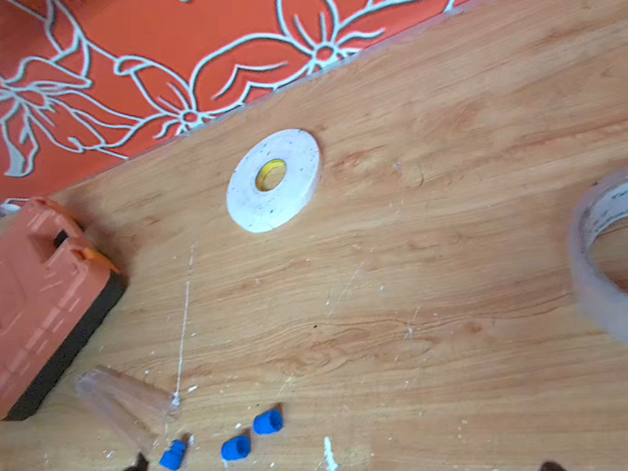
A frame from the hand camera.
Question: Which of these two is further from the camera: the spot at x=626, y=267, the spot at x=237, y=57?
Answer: spot at x=237, y=57

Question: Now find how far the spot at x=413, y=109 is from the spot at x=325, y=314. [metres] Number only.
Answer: 0.22

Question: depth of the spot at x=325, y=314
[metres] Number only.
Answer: 0.35

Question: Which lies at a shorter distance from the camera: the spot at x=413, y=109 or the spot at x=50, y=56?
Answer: spot at x=413, y=109

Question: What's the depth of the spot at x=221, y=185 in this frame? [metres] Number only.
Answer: 0.53

